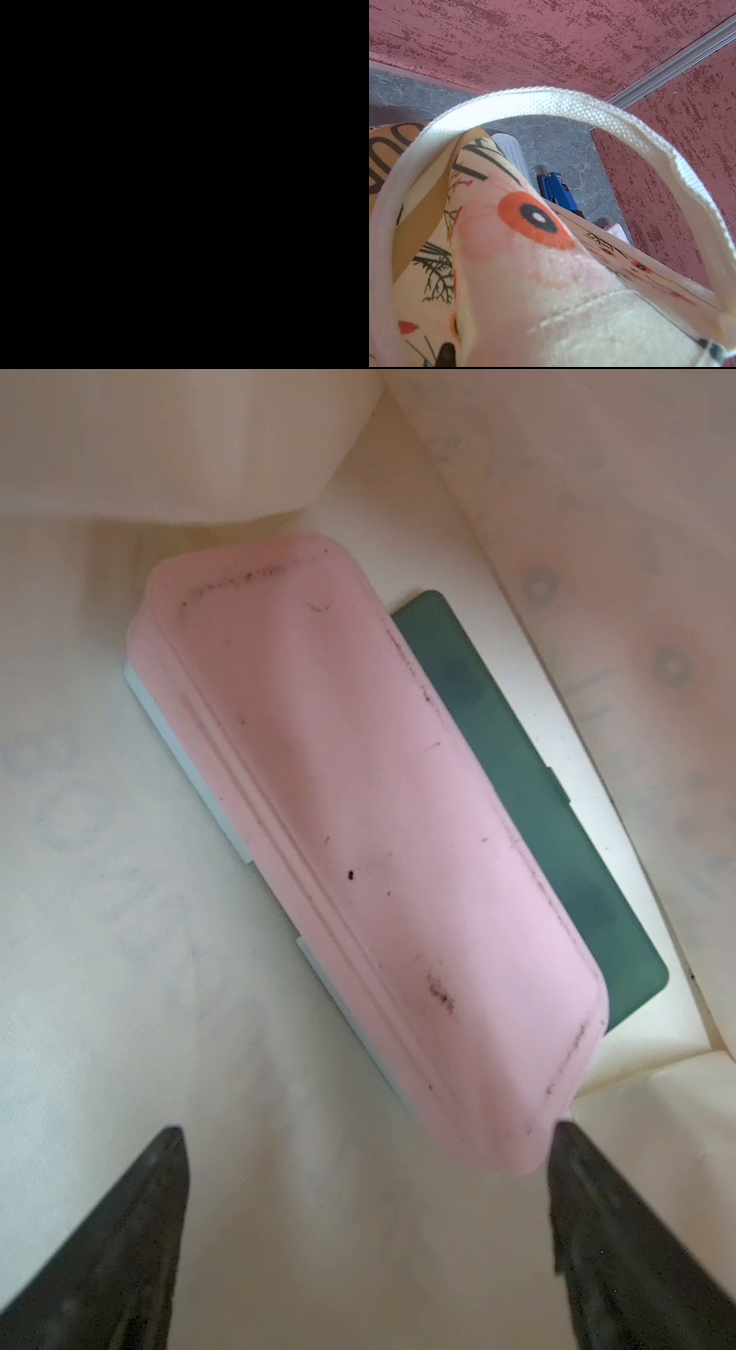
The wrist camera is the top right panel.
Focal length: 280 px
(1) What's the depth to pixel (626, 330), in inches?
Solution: It's 3.2 inches away.
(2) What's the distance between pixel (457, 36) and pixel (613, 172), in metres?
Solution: Just about 0.593 metres.
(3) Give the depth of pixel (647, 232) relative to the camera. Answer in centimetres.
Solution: The camera is 85.3 centimetres from pixel (647, 232).
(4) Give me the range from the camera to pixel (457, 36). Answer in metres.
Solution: 0.425 metres from the camera.
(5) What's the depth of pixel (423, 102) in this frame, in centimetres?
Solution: Its depth is about 41.2 centimetres.
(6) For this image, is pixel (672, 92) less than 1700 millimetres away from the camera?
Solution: yes
